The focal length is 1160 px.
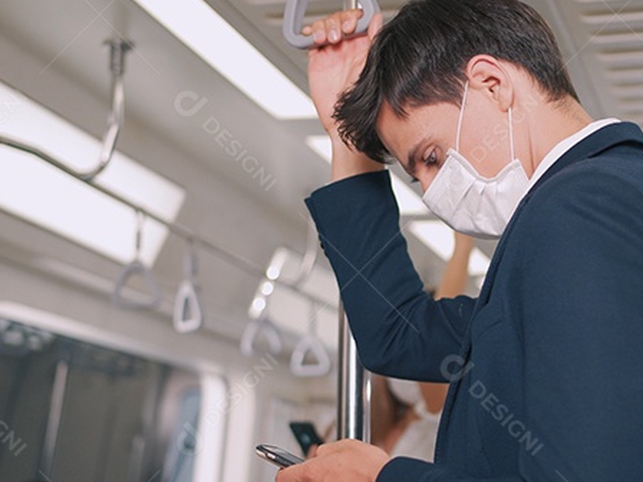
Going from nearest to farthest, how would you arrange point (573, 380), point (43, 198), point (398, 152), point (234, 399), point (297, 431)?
point (573, 380)
point (398, 152)
point (297, 431)
point (43, 198)
point (234, 399)

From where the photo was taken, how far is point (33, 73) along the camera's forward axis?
3.55 meters

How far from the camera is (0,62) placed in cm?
341

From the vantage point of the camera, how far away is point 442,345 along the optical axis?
1.41 meters

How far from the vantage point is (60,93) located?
12.1 ft

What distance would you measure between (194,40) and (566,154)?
2190mm

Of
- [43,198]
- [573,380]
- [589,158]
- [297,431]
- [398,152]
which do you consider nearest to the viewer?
[573,380]

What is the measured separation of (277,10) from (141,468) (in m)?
3.01

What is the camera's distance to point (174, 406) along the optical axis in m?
5.57

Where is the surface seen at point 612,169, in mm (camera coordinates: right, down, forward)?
(261, -64, 1031)

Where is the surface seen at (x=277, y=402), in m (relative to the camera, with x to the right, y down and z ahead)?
(-0.23, 0.87, 6.20)

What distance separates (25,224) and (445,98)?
288 centimetres

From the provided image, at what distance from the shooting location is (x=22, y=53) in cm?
346

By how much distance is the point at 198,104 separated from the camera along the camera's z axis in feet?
12.4

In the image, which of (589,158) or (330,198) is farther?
(330,198)

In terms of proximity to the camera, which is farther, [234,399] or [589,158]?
[234,399]

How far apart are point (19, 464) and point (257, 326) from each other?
3.65 ft

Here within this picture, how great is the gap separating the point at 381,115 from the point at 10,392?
3.42 meters

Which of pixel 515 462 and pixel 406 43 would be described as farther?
pixel 406 43

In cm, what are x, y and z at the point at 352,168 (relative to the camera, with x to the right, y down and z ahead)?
(4, -9, 144)

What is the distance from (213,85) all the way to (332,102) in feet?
6.97

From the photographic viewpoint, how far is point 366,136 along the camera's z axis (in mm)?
1305

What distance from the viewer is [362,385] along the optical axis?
1772 mm
